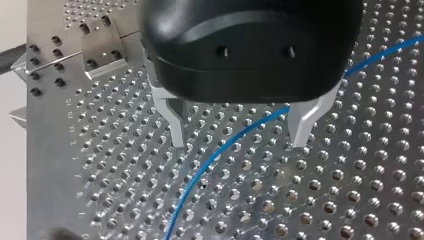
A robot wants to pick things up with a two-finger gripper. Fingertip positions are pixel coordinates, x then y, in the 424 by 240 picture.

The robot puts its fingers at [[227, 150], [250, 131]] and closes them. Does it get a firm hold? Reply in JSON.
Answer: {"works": false, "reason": "too_narrow"}

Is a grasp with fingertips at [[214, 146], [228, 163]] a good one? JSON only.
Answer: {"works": true}

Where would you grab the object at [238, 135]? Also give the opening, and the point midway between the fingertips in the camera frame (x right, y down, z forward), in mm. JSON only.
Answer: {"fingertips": [[229, 130], [248, 151]], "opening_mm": 28, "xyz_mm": [21, 10, 269]}

